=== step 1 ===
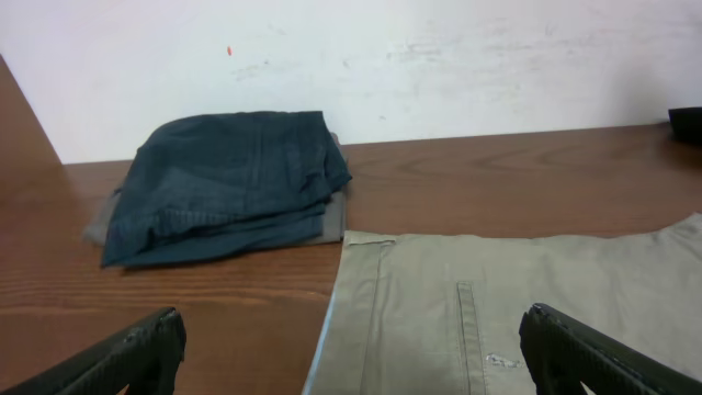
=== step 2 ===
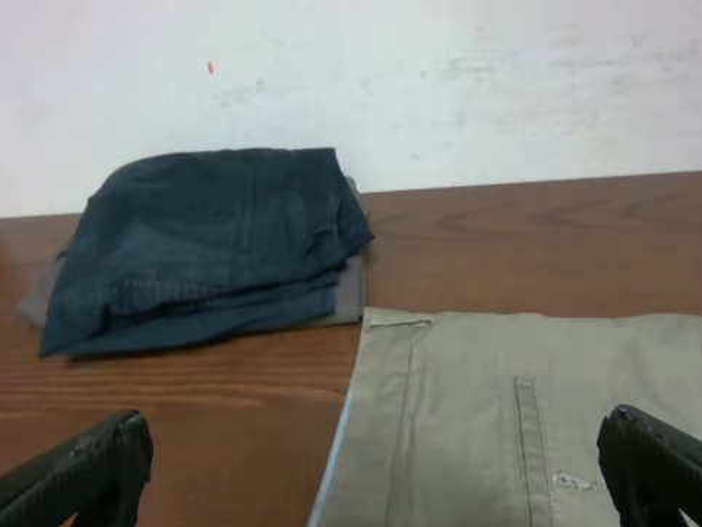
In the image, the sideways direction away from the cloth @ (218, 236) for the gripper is right.
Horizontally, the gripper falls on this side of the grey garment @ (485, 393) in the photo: left
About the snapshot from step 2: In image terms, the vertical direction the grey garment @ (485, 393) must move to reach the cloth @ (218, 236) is up.
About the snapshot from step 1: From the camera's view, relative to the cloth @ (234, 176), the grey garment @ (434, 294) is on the right.
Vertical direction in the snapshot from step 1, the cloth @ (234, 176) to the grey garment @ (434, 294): down.
